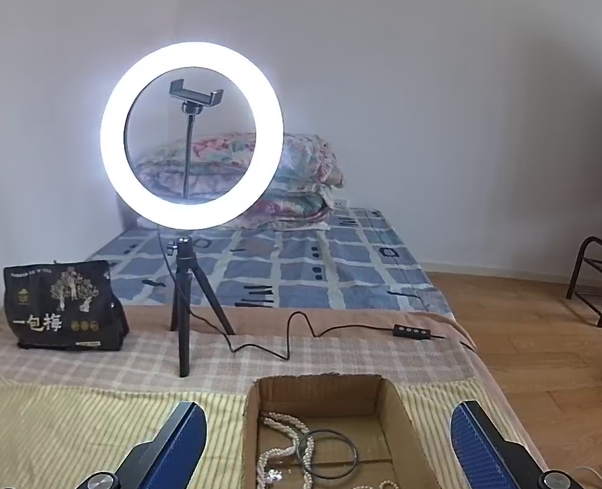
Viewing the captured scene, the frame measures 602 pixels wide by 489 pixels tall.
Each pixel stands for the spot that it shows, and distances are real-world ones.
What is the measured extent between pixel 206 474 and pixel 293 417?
0.135 meters

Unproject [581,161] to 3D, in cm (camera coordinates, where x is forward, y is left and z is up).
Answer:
(161.1, -150.8, 52.9)

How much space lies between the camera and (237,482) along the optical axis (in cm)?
33.5

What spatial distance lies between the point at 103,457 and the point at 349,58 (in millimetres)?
1698

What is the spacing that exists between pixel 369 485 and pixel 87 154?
1130mm

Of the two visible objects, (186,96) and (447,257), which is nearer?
(186,96)

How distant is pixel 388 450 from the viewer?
0.376 meters

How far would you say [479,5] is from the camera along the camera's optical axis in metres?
1.416

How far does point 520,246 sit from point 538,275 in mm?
237

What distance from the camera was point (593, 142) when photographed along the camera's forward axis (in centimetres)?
156.8

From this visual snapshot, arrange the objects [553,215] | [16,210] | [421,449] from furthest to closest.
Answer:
[553,215]
[16,210]
[421,449]

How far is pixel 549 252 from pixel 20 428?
2.309 metres

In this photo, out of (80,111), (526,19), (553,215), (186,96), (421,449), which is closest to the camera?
(421,449)

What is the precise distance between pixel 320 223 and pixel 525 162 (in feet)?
3.878

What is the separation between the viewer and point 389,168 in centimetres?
171.7

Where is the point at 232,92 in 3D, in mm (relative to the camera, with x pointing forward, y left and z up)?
(461, 91, 201)

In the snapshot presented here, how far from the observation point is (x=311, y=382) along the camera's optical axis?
428 millimetres

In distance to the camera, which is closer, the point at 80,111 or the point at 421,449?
the point at 421,449

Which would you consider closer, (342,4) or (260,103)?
(260,103)

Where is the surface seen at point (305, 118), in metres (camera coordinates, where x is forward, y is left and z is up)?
(1.658, -0.013, 0.581)

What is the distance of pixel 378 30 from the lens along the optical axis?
1509 millimetres

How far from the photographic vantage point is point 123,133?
1.533 ft

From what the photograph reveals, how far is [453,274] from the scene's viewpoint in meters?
1.841
